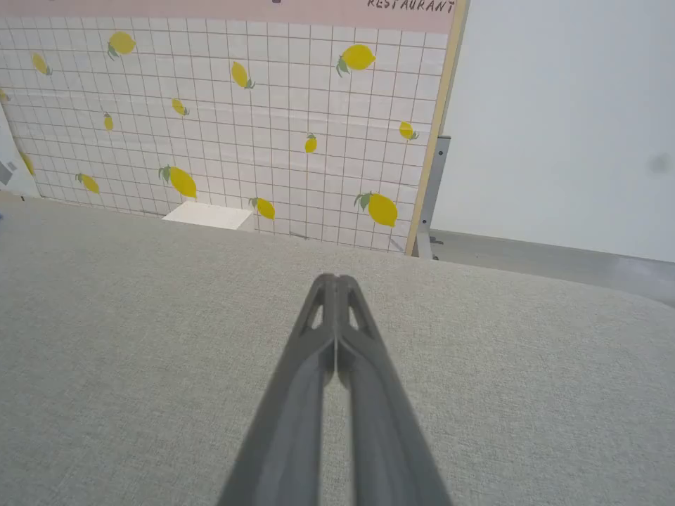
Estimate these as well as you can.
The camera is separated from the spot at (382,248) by 97.4 centimeters.
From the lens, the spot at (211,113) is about 88.1 centimeters away.
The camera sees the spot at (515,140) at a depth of 95.6 centimeters.
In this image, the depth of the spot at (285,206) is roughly 98.4 centimeters.
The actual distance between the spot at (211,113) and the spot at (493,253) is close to 94.3 centimeters.
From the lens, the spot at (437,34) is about 71.5 centimeters away.
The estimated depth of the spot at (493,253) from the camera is 114.2 centimeters.
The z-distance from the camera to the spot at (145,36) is 80.6 centimeters.
